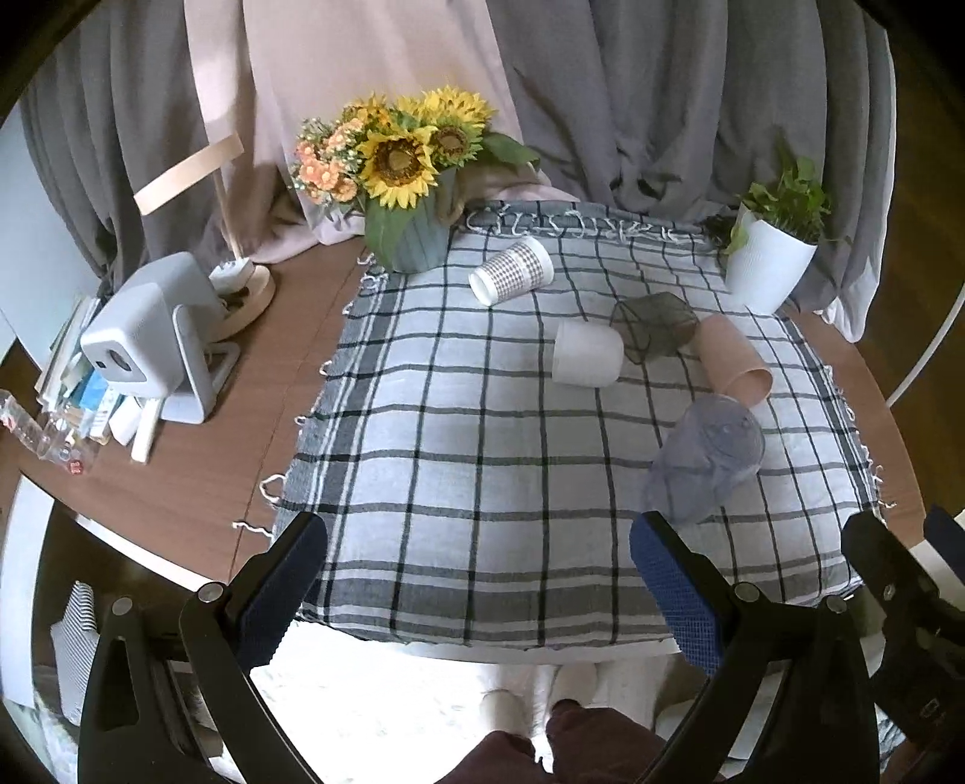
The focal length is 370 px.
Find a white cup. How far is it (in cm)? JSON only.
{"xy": [588, 352], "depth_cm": 34.0}
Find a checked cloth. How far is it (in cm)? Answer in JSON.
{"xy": [474, 491], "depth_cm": 32.2}
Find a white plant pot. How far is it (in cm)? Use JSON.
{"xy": [765, 271], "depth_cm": 39.8}
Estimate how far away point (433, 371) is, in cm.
40.4
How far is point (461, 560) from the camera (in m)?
0.285
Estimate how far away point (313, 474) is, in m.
0.336
